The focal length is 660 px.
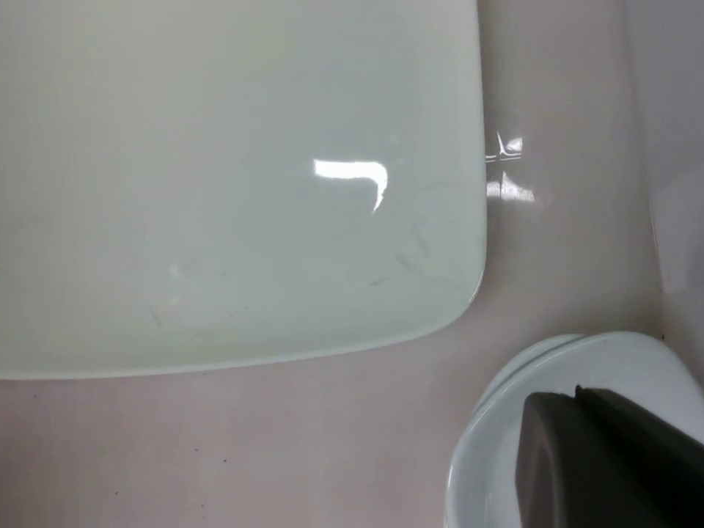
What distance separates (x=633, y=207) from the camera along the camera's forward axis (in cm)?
31.9

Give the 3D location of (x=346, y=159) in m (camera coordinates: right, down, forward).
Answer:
(-0.002, -0.045, 0.287)

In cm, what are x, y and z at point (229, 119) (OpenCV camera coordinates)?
(-5.1, -6.0, 27.5)

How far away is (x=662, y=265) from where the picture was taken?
31.8cm

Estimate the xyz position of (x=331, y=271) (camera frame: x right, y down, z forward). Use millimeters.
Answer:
(-9, 3, 283)

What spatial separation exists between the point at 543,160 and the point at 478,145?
0.03 m

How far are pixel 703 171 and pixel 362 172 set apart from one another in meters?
0.14

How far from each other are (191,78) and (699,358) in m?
0.26

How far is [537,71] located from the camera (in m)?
0.31

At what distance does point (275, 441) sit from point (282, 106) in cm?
14.1

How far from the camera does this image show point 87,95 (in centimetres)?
26.2

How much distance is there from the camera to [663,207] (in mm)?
313

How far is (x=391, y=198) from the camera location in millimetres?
291

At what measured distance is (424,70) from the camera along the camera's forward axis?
0.972 ft

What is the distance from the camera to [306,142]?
0.28 metres

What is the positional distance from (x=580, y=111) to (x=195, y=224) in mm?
184

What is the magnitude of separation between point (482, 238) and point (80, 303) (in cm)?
17.4

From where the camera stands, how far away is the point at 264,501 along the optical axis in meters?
0.28
